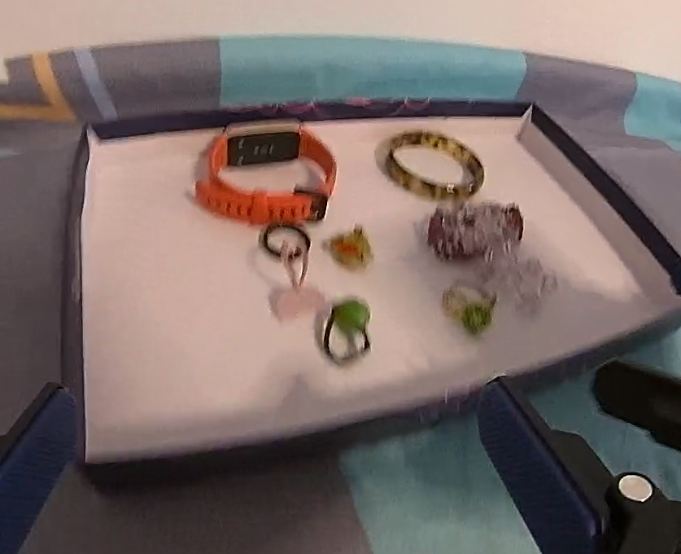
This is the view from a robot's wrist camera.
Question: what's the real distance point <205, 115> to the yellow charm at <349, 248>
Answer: 0.109 metres

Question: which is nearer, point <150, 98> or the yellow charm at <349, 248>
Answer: The yellow charm at <349, 248>

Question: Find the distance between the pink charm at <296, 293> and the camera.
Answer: 0.211 metres

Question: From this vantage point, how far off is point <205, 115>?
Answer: 0.252 metres

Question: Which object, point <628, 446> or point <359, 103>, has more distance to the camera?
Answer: Point <359, 103>

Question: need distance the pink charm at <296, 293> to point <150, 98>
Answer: 0.179 metres

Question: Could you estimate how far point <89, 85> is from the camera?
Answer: 0.270 metres

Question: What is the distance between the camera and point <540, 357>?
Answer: 0.210 metres

